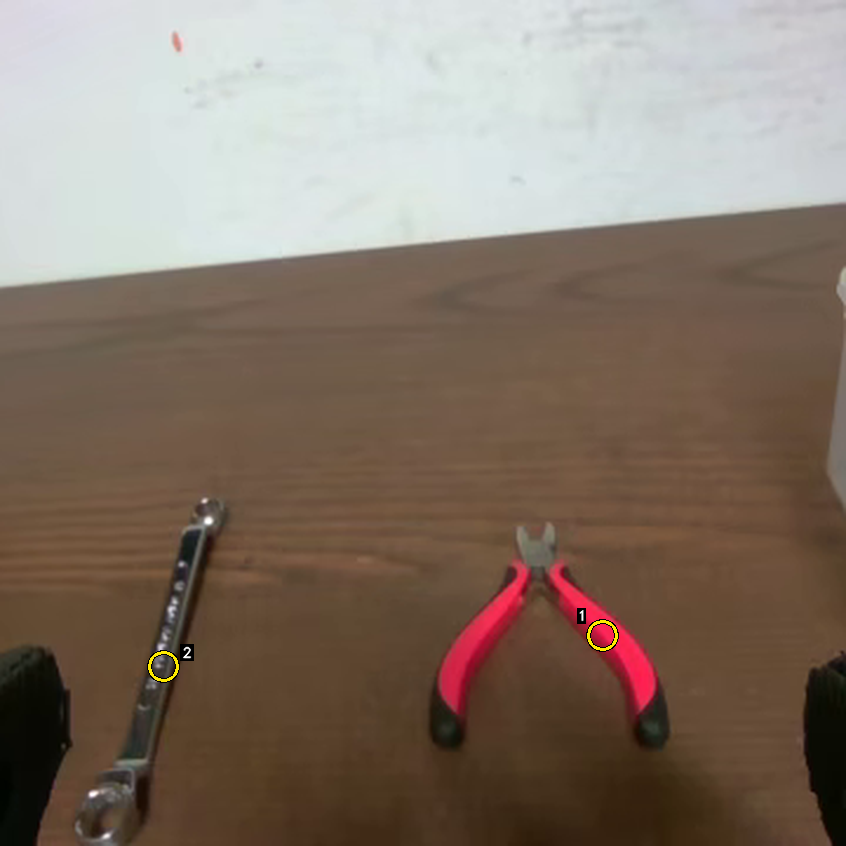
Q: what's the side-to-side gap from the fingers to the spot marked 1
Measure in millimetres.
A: right 60
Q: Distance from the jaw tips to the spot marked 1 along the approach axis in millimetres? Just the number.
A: 145
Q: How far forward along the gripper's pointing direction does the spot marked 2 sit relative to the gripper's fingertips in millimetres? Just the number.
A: 156
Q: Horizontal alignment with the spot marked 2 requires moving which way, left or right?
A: left
